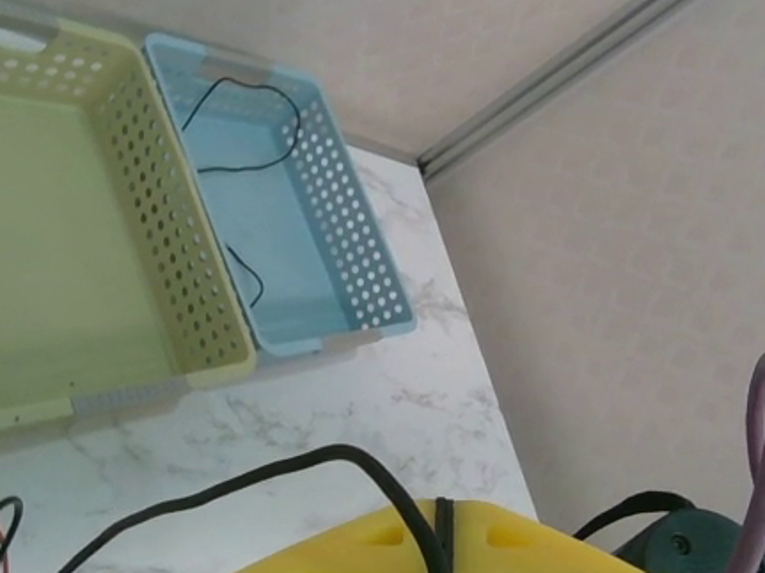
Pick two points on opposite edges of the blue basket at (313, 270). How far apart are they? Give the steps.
True span ≈ 29.6 cm
Edge pixels: (229, 53), (342, 347)
Span in pixels = √((342 − 229)² + (347 − 53)²) = 315 px
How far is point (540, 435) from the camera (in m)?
0.943
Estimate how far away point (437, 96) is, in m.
0.914
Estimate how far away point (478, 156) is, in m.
1.019
